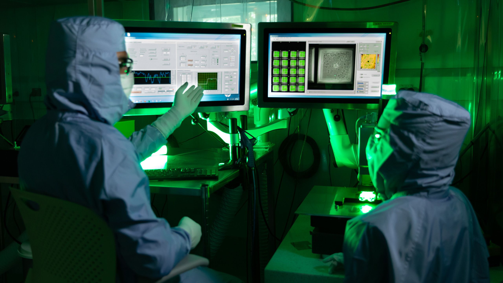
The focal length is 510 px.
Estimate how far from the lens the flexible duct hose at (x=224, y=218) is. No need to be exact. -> About 2.2 m
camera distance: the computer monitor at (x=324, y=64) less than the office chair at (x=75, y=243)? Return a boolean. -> False
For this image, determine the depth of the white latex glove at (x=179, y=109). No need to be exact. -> About 2.0 m
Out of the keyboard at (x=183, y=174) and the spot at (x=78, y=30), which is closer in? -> The spot at (x=78, y=30)
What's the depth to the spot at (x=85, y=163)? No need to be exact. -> About 1.3 m
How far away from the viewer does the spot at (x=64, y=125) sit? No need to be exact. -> About 1.4 m
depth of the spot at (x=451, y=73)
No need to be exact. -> About 2.2 m
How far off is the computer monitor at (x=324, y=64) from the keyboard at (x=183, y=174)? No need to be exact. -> About 0.7 m
